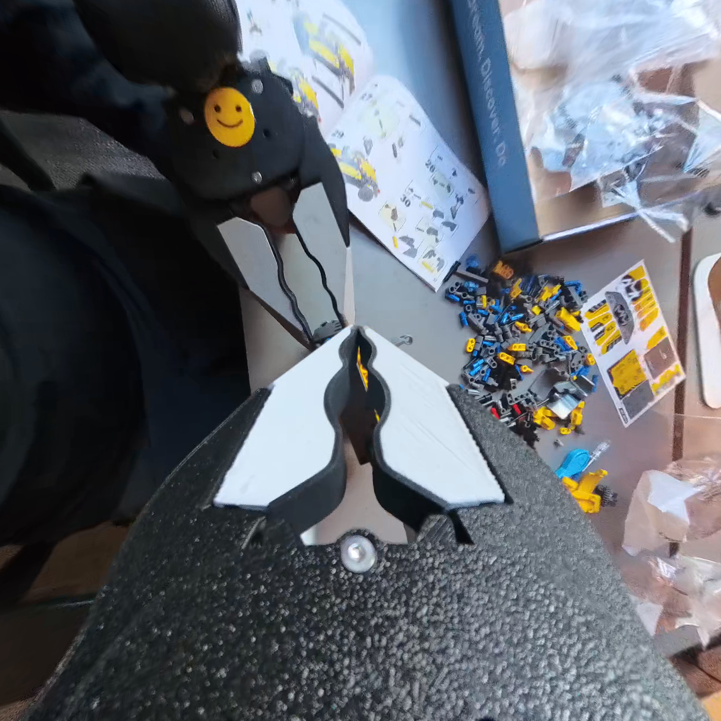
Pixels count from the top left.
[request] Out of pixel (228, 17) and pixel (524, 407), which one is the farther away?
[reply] pixel (524, 407)
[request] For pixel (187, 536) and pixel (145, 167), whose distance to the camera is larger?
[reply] pixel (145, 167)
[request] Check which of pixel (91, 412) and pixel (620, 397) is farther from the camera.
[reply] pixel (620, 397)
